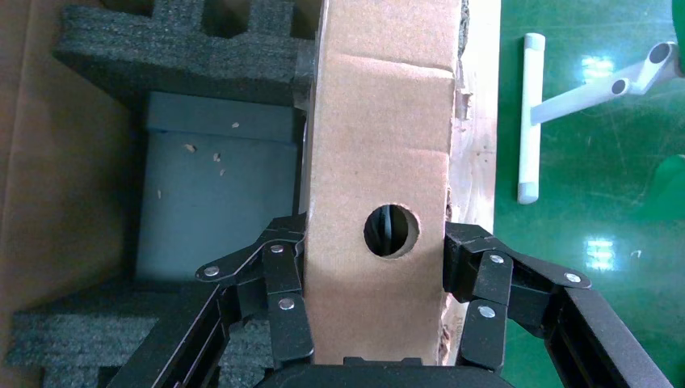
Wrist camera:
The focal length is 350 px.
[request] The cardboard box at (380, 162) to the surface at (407, 340), how far? Reply in plain English.
[reply] That's roughly 6.6 cm.
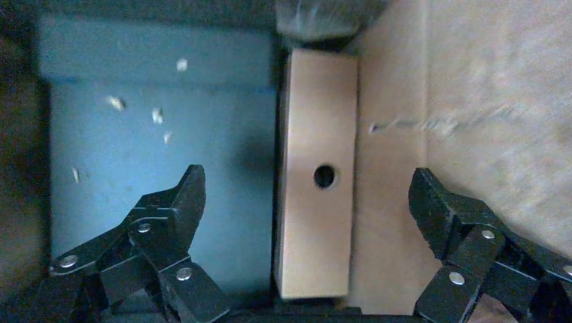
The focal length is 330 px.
[request] The surface at (417, 145) to the cardboard box at (315, 173), how far? Reply in plain English.
[reply] That's roughly 7.3 cm.
